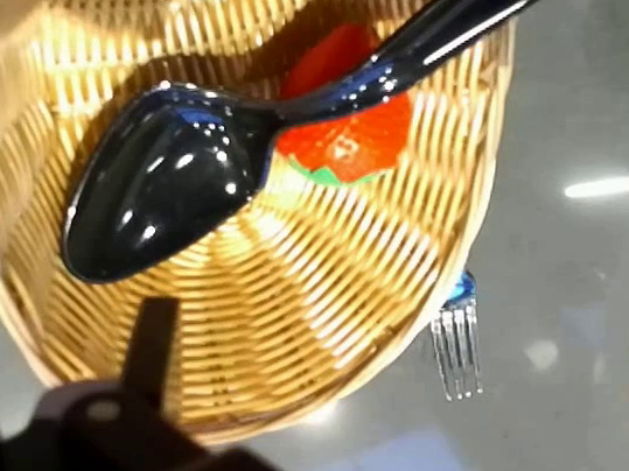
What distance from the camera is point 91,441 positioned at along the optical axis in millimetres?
107

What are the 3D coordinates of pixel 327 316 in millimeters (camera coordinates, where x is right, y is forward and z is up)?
(5, 337, -32)

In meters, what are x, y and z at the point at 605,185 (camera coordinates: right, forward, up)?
(0.146, 0.443, 0.025)

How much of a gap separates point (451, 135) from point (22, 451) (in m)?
0.226

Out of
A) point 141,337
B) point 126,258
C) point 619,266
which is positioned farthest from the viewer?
point 619,266

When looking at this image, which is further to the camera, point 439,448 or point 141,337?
point 439,448

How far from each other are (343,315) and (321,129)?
87mm

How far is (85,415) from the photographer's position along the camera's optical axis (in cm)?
11.1

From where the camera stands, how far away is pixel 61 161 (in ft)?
0.900

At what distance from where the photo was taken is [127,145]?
0.867 ft

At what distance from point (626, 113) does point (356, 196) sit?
6.43 inches

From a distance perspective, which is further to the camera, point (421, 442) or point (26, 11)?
point (421, 442)

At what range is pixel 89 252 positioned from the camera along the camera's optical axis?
273 millimetres

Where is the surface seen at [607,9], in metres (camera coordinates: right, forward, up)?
(0.130, 0.392, 0.101)

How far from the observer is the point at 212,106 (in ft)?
0.872

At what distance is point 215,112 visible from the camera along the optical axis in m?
0.266

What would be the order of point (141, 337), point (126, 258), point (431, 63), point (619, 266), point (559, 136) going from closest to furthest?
point (141, 337) → point (431, 63) → point (126, 258) → point (559, 136) → point (619, 266)

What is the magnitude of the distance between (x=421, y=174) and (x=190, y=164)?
9.4 centimetres

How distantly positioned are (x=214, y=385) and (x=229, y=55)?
4.88 inches

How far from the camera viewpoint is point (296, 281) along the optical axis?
0.345 metres

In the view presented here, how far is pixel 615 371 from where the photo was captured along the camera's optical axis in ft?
1.701

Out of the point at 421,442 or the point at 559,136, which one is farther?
the point at 421,442

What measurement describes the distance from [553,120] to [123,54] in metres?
0.216
